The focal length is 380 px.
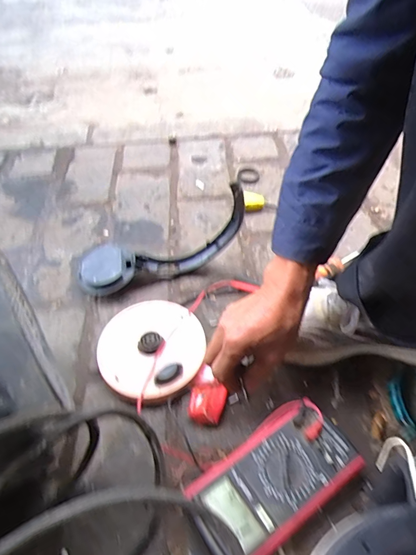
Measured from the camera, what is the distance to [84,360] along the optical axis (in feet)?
1.708

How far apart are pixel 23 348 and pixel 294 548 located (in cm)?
32.4

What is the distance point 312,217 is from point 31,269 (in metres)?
0.493

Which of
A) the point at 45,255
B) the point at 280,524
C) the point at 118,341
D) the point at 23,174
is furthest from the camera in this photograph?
the point at 23,174

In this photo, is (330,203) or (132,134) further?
(132,134)

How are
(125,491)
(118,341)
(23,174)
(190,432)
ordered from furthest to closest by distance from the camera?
(23,174)
(118,341)
(190,432)
(125,491)

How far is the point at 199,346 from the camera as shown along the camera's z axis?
0.509 metres

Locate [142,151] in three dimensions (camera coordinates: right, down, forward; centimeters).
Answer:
(-15.8, -30.4, 90.3)

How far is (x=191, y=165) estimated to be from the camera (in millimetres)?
840

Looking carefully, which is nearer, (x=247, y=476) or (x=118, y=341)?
(x=247, y=476)

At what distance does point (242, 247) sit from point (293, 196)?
0.273 metres

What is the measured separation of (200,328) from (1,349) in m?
0.287

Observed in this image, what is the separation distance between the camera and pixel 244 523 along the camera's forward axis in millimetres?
362

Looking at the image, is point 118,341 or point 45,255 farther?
point 45,255

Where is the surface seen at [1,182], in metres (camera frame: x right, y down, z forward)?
(-0.484, -0.223, 0.881)

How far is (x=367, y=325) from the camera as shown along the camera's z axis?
0.446 metres

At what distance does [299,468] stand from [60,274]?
47.4cm

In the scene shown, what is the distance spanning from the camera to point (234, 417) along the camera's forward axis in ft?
1.506

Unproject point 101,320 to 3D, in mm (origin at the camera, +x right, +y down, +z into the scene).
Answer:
(-161, 66, 569)

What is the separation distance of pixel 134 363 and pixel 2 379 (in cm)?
22.1

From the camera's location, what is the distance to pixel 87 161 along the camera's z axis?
34.92 inches

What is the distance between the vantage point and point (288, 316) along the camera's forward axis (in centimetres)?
40.2

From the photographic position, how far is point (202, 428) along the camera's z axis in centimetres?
45.2
